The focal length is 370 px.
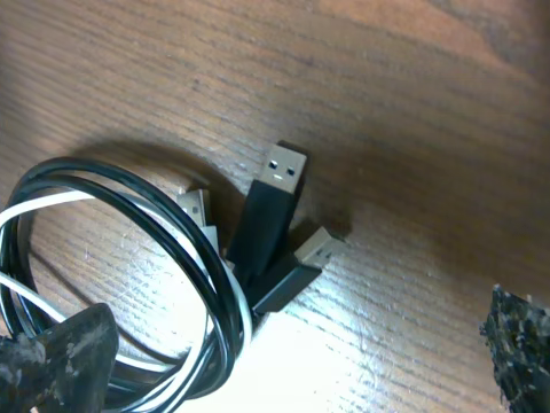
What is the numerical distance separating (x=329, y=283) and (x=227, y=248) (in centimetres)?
3.6

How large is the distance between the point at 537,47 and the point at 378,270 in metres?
0.076

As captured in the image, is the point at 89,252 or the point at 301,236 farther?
the point at 89,252

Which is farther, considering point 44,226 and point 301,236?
point 44,226

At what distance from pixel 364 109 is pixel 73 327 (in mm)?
93

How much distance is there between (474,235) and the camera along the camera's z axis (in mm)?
106

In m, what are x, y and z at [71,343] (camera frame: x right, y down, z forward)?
(-0.042, 0.028, 0.078)

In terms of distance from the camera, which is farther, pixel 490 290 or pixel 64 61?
pixel 64 61

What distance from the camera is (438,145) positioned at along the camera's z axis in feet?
0.347

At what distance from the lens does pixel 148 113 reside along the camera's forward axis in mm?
129

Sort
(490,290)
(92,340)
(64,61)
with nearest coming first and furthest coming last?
(92,340)
(490,290)
(64,61)

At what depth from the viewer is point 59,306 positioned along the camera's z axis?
150 mm

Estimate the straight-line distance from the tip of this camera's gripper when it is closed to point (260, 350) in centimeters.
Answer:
3.8

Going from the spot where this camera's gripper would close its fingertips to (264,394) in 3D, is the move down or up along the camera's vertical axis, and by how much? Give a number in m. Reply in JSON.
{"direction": "down", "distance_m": 0.031}

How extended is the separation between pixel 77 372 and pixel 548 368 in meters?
0.097

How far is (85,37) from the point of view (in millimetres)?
132

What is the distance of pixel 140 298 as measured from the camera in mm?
139

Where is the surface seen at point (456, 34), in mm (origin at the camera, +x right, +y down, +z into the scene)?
(51, -48, 101)

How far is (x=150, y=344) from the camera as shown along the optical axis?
0.461ft

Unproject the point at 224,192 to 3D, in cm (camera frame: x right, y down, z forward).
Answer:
(-1.7, -0.5, 12.5)

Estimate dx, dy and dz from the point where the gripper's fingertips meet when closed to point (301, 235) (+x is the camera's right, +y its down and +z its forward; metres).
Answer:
(0.005, -0.025, 0.025)

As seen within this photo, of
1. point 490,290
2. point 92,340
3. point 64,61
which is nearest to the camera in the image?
point 92,340

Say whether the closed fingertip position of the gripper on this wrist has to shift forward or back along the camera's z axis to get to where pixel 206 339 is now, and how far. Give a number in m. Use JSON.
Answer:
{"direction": "forward", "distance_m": 0.024}

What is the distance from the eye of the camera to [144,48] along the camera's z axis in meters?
0.127

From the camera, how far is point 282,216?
116 mm

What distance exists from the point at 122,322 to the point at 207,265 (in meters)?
0.056
